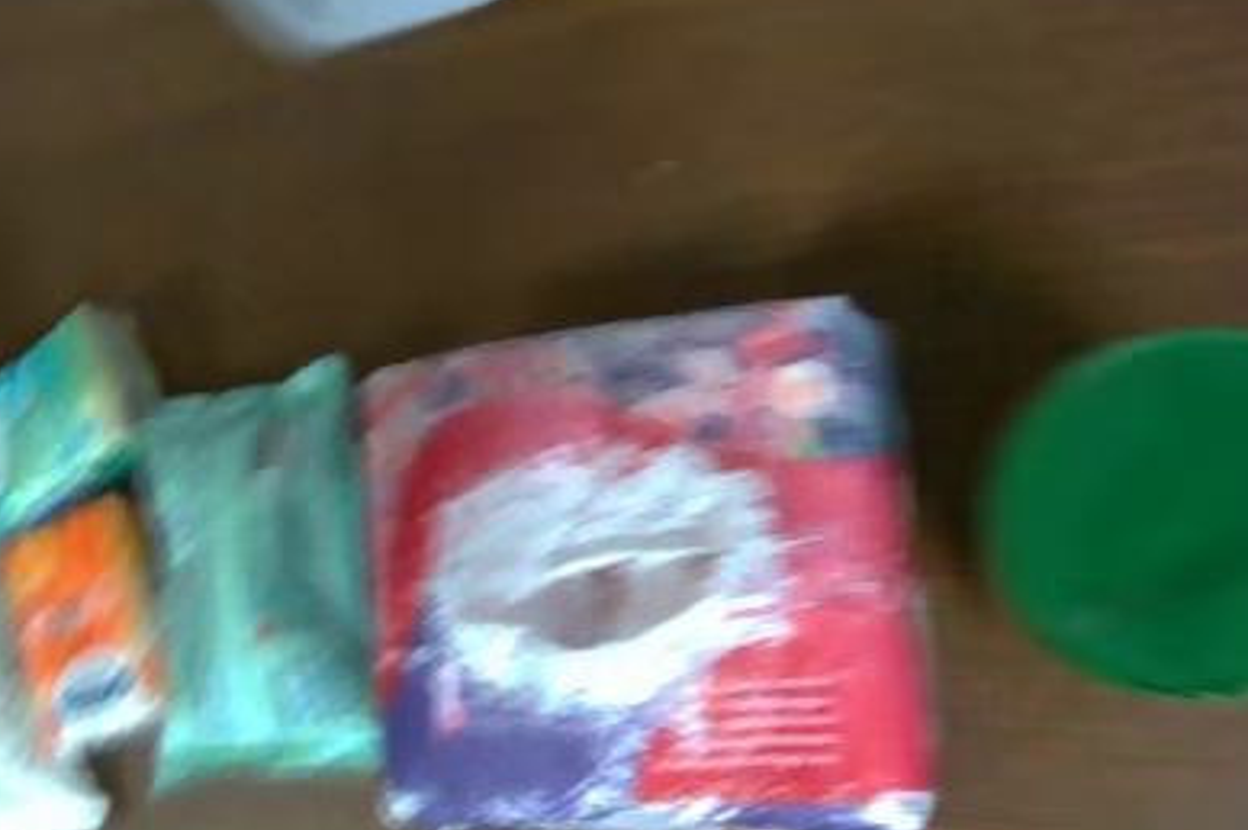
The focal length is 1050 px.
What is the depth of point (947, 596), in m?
0.271
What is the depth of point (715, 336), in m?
0.242
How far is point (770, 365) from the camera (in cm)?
23.6
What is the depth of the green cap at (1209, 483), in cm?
18.0
